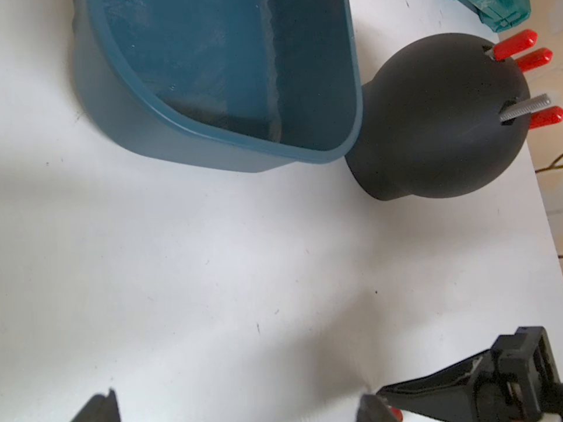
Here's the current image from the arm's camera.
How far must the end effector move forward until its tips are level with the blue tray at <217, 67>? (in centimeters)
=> 20.4 cm
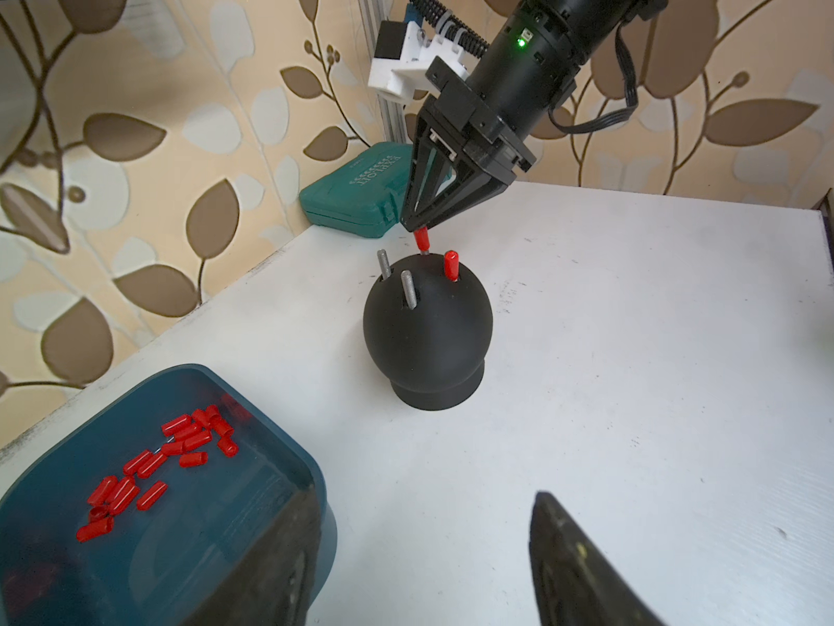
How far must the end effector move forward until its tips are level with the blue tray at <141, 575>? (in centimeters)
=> 9.0 cm
